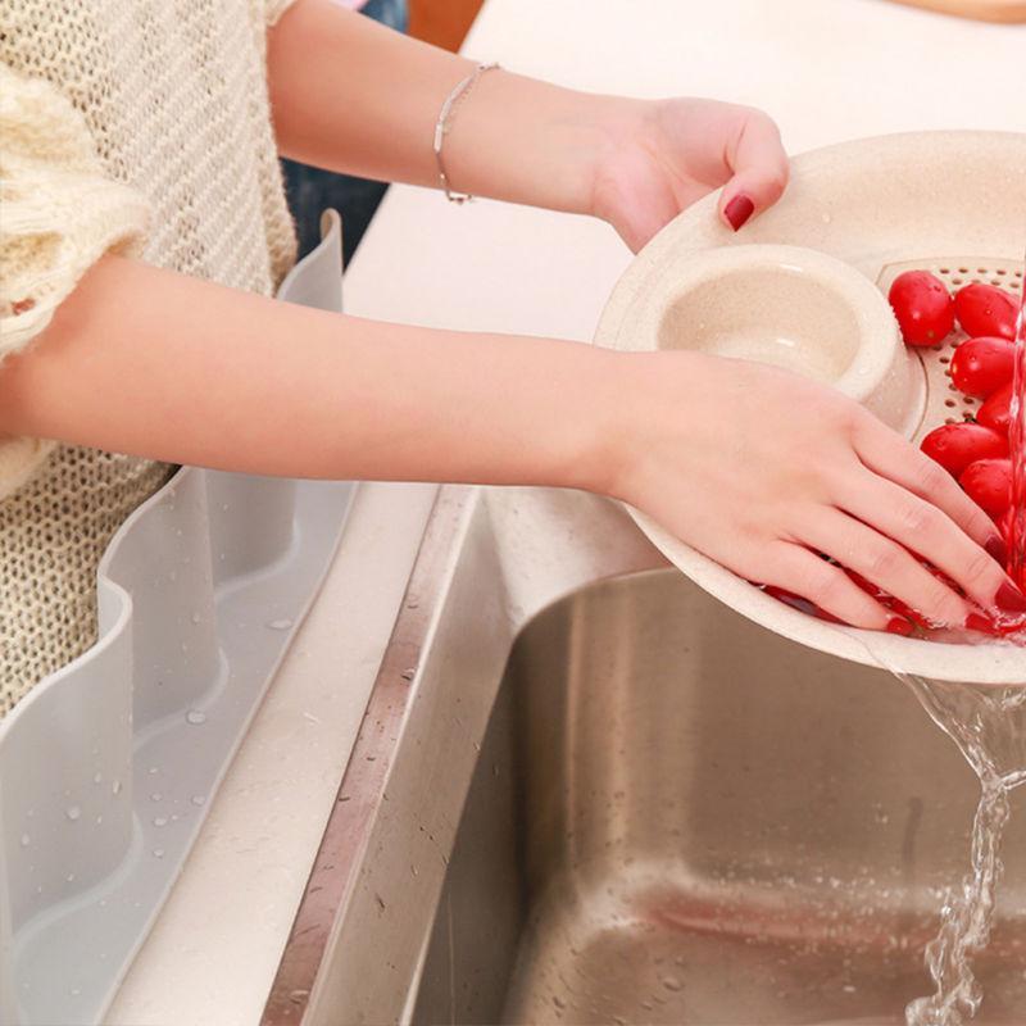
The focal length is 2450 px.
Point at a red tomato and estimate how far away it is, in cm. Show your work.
Pixel: (963, 445)
Opposite edges: (921, 448), (1007, 443)
Size in pixels = √((1007 − 921)² + (448 − 443)²) = 86 px
True size ≈ 3.2 cm
Depth = focal length × true size / size in pixels = 2450 × 3.2 / 86 = 91.2 cm
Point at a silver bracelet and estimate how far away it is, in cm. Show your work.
Pixel: (446, 127)
Opposite edges: (445, 198), (479, 64)
Size in pixels = √((479 − 445)² + (198 − 64)²) = 138 px
True size ≈ 5.9 cm
Depth = focal length × true size / size in pixels = 2450 × 5.9 / 138 = 104.7 cm
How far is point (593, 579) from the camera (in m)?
0.994
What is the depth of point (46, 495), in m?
0.848
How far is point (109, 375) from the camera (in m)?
0.784
